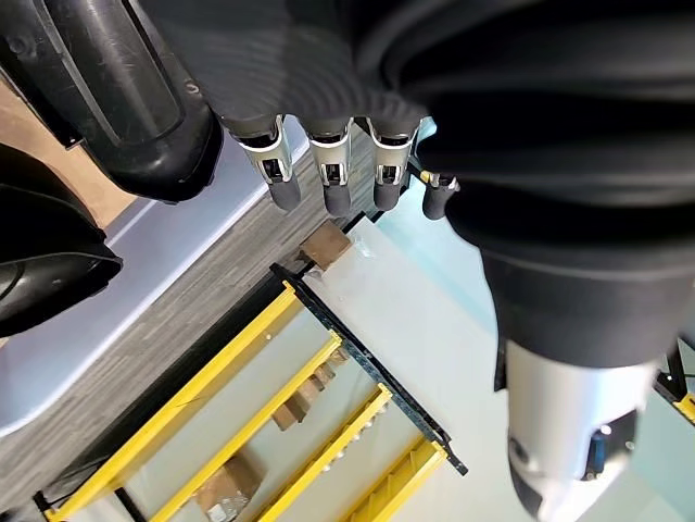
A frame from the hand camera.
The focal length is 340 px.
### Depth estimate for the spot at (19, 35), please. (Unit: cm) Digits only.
22.0

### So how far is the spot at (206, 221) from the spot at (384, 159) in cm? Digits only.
33.5

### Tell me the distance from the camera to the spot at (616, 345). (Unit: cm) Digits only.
5.7

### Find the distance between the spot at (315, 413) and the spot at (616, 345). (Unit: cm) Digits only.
182.3

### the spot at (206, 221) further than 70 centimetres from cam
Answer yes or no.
no

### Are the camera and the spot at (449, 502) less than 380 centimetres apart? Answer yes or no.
yes

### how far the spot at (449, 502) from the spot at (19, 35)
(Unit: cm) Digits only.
197.5

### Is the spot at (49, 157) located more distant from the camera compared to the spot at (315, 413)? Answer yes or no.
no

